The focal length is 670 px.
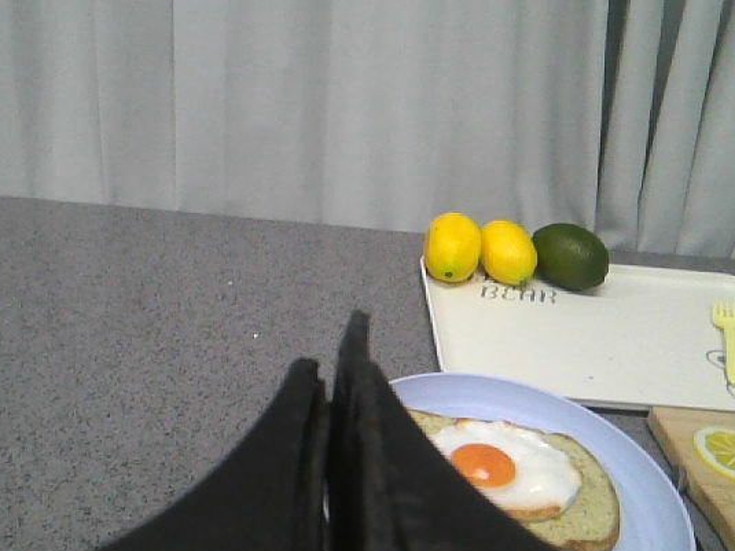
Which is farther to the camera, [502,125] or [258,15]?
[502,125]

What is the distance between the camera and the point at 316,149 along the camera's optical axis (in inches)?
31.67

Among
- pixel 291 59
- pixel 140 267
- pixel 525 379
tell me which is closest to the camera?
pixel 525 379

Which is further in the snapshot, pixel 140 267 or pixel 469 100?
pixel 469 100

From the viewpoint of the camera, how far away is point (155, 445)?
1.540 feet

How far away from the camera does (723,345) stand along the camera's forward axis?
0.663 m

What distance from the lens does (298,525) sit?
70 millimetres

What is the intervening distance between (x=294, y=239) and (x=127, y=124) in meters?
0.241

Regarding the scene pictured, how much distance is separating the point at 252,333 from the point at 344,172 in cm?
28.5

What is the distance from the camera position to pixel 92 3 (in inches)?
28.45

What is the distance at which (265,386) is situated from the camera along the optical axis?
1.774 ft

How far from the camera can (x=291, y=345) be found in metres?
0.599

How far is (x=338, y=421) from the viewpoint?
0.380 feet

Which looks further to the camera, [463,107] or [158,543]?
[463,107]

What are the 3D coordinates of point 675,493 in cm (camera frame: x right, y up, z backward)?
(19.0, -13.5, -43.3)

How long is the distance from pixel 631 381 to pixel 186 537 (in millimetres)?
588

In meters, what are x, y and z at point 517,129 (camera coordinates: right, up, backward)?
(0.176, 0.172, -0.798)

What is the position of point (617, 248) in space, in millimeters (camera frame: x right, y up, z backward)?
(316, 35, -869)

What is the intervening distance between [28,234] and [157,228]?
13.9 cm

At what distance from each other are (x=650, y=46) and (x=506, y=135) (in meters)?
0.176

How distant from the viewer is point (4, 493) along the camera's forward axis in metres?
0.418

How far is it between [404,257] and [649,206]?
0.314 meters

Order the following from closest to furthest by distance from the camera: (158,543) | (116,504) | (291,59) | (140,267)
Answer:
(158,543) < (116,504) < (140,267) < (291,59)
